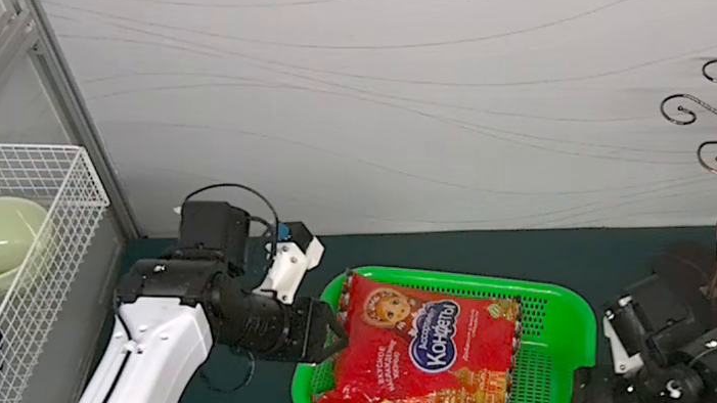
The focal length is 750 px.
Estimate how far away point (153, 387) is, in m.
0.530
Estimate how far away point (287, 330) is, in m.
0.756
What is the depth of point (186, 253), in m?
0.677
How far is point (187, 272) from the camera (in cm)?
61.3
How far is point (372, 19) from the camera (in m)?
0.985
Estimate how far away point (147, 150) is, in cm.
114.1
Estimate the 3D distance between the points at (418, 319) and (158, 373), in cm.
48.4
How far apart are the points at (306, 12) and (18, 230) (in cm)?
46.0
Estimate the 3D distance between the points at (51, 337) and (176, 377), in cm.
23.4
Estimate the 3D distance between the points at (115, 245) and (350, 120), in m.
0.471
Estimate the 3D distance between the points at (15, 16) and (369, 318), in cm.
58.1
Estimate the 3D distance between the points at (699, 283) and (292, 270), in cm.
64.4
